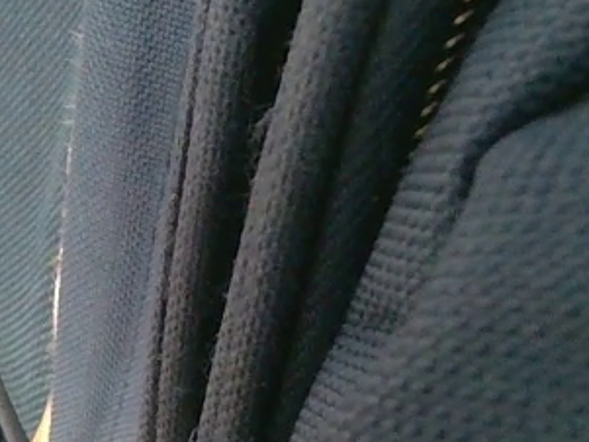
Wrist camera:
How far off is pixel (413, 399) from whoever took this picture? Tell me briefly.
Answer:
The range from the camera to pixel (413, 399) is 2.6 in.
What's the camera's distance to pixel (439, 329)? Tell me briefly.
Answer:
Seen from the camera, pixel (439, 329) lies at a depth of 2.6 in.
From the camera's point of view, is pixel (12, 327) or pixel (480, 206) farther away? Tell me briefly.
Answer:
Of pixel (480, 206) and pixel (12, 327), the one with the larger depth is pixel (12, 327).
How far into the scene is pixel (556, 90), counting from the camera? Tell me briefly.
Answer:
The distance between the lens and pixel (556, 90) is 2.6 in.
